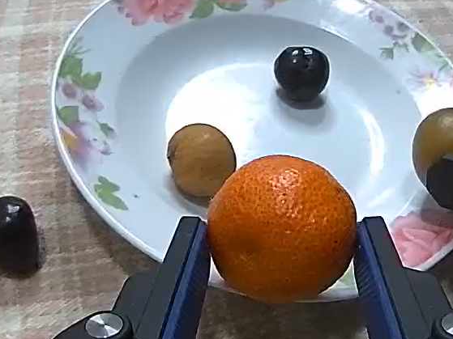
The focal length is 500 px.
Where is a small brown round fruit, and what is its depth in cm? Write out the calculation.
Position in the image: (201, 159)
Endpoints: (174, 183), (223, 134)
Size in the image = √((223 - 174)² + (183 - 134)²) = 69 px
Physical size ≈ 2.5 cm
Distance from the camera = focal length × physical size / size in the image = 500 × 2.5 / 69 = 18.1 cm
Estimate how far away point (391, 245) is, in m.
0.107
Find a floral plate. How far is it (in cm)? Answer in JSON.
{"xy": [98, 60], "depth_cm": 19.5}
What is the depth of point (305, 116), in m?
0.228
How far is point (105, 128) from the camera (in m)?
0.177
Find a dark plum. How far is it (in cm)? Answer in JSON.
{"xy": [10, 235], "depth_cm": 14.2}
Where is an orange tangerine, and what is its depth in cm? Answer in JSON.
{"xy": [282, 227], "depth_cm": 10.7}
